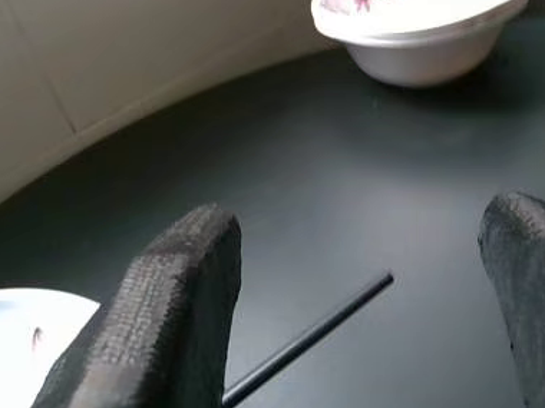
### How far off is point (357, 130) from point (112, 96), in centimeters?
Roughly 18.4 centimeters.

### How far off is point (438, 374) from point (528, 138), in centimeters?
Roughly 17.7 centimeters.

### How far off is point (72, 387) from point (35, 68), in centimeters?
Roughly 37.0 centimeters.

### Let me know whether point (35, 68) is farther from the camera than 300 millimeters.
Yes

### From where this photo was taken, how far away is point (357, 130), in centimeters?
I'd say 37.8 centimeters.

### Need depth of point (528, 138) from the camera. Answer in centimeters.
About 32.8 centimeters from the camera.

